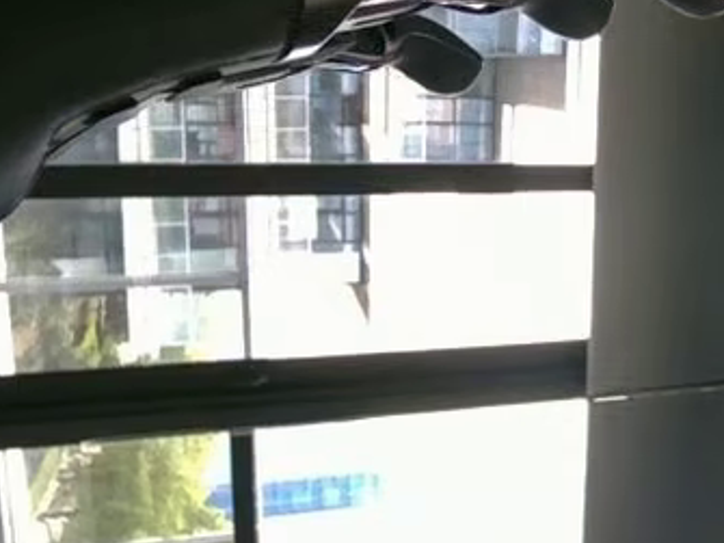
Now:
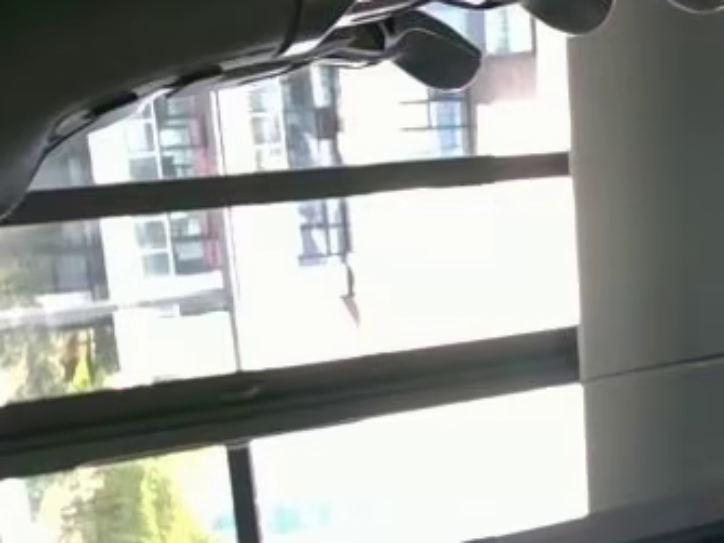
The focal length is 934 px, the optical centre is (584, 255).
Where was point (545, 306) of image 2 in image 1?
[557, 317]
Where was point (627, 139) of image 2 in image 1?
[651, 156]
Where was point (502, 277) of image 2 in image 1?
[517, 286]
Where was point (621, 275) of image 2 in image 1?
[636, 294]
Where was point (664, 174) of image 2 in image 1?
[687, 196]
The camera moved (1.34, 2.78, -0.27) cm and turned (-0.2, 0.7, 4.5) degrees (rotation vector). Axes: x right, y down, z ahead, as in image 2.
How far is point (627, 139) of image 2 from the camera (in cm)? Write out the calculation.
In image 1: (651, 156)
Lens distortion: small
With the camera's turn undone = (651, 156) rotated by (0.2, -0.7, -4.5) degrees = (631, 148)
Shift in y = 148 - 139 = 9 px, too small to triangulate
Depth by eye ≈ 208.6 cm
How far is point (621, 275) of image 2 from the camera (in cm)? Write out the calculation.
In image 1: (636, 294)
Lens distortion: small
With the camera's turn undone = (636, 294) rotated by (0.2, -0.7, -4.5) degrees = (627, 287)
Shift in y = 287 - 275 = 12 px
Pixels from centre = 287 - 255 = 32 px
Depth = (focal length · move down - pixels from centre · move ahead) / shift = (934 · 2.78 - 32 · (-0.27)) / 12 = (2596.52 - (-8.64)) / 12 = 2605.16 / 12 = 217.1 cm
